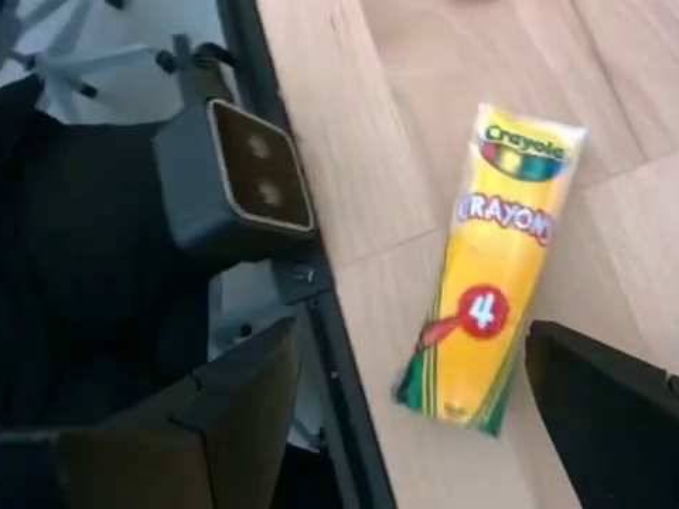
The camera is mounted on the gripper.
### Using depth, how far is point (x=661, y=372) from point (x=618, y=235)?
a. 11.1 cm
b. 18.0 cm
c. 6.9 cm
c

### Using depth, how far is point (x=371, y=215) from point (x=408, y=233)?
1.5 cm

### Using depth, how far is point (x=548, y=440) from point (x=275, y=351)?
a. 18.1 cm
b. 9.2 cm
b

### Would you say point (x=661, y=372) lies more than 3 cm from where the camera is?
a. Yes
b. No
a

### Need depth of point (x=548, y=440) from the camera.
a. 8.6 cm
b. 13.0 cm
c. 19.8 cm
b

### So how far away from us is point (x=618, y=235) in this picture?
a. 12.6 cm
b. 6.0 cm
a

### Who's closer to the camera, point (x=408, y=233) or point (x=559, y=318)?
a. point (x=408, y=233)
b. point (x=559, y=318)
b

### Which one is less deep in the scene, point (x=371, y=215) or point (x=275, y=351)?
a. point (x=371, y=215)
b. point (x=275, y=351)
b

